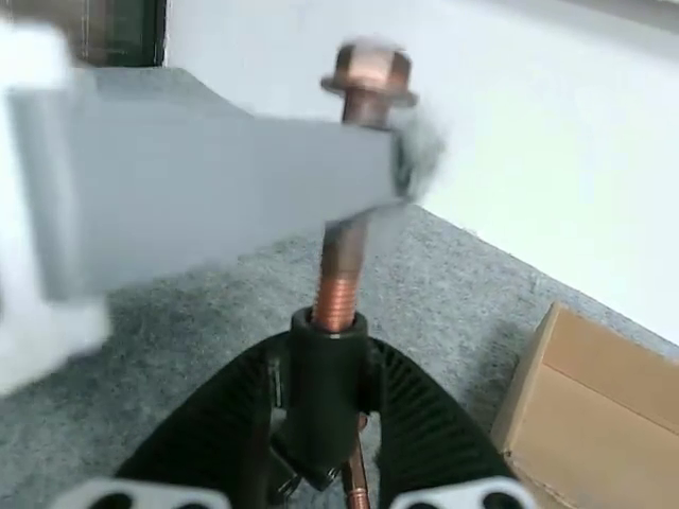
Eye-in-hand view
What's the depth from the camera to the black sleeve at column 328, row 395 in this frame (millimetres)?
about 112 mm
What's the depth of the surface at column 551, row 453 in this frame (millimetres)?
about 276 mm
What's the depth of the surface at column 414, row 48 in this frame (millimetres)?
about 478 mm
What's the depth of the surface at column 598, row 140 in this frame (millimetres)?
about 406 mm
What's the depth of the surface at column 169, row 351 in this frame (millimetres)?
about 266 mm
